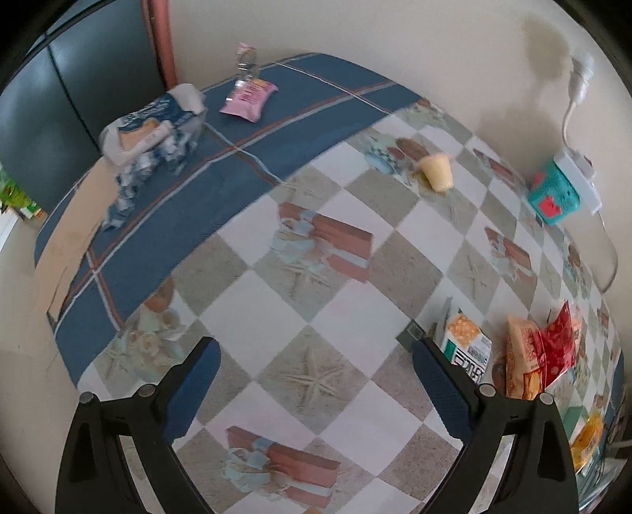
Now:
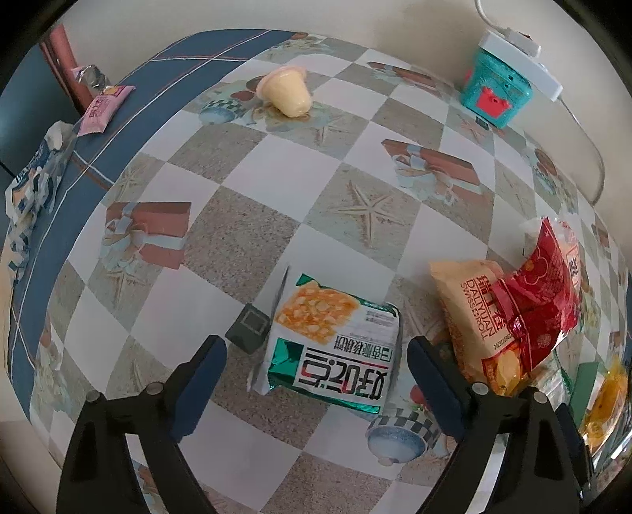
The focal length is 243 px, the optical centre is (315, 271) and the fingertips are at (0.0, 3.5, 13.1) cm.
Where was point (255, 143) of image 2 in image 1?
[414, 203]
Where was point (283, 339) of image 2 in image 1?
[450, 340]
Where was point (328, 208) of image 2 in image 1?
[457, 268]
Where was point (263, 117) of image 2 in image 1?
[415, 181]
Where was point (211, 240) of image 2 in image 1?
[390, 269]
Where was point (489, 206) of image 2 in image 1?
[534, 285]
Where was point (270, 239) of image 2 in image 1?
[427, 280]
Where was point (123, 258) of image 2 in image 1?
[306, 258]
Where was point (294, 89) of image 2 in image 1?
[446, 173]
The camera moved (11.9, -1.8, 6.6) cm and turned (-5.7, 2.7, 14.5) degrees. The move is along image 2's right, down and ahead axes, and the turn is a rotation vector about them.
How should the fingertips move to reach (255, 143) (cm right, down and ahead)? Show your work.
Same point in image 1: (414, 203)
Lens distortion: too large to triangulate
Estimated depth ~ 17.0 cm
Right of the camera ~ -4.7 cm
Down from the camera ~ -10.2 cm
Offset = (right, down, depth) - fingertips = (-4.7, -10.2, 17.0) - (0.0, 3.5, 13.1) = (-4.7, -13.7, 3.9) cm
Between the fingers? no
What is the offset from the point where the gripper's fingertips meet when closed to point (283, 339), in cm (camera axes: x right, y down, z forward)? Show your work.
Same point in image 1: (450, 340)
Lens distortion: too large to triangulate
Estimated depth ~ 10.4 cm
Right of the camera = (x - centre x) * depth / focal length = (283 - 315) * 10.4 / 243 = -1.4 cm
Down from the camera = (y - centre y) * depth / focal length = (339 - 271) * 10.4 / 243 = 2.9 cm
Offset = (right, down, depth) - fingertips = (-1.4, 2.9, 10.4) - (0.0, 3.5, 13.1) = (-1.4, -0.6, -2.7) cm
Between the fingers? maybe
